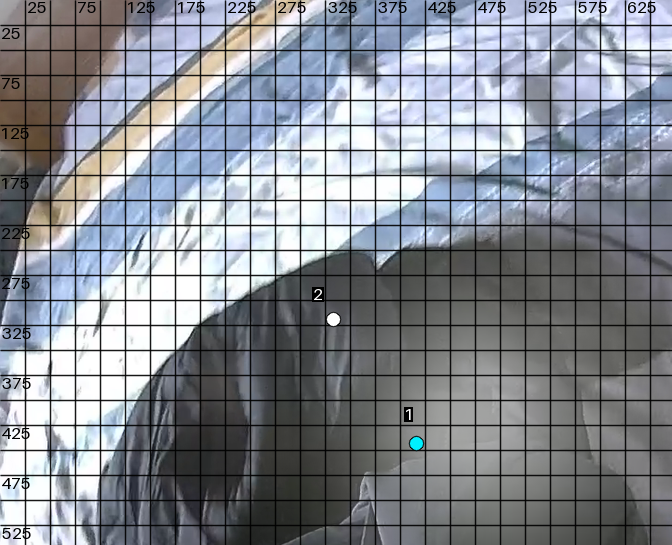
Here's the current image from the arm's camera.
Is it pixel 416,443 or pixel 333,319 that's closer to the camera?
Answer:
Pixel 416,443
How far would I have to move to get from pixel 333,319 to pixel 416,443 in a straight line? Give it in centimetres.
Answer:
11.1 cm
